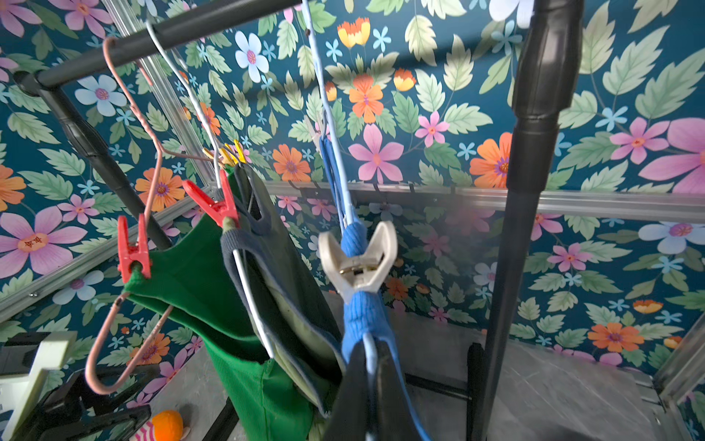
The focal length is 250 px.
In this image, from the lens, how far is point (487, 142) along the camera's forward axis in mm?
427

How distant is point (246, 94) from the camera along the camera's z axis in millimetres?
576

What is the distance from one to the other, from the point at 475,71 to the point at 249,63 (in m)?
0.45

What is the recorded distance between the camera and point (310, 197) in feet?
2.07

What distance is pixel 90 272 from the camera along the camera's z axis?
0.60 metres

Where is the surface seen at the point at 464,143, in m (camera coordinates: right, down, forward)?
(0.180, -0.120, 0.444)

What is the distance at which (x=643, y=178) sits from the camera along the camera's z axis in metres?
0.36

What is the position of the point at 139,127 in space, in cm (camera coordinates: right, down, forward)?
(-59.8, -21.6, 65.4)

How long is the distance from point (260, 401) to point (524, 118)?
45.3 centimetres

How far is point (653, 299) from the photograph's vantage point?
0.45m

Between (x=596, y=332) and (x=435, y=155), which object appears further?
(x=596, y=332)

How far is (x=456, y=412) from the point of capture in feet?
1.75

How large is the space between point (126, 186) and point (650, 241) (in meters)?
0.86

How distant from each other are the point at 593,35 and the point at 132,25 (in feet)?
2.99

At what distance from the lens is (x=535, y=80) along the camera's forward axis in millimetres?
142

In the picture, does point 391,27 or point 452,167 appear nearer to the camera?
point 391,27

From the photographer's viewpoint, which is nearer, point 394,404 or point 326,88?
point 394,404
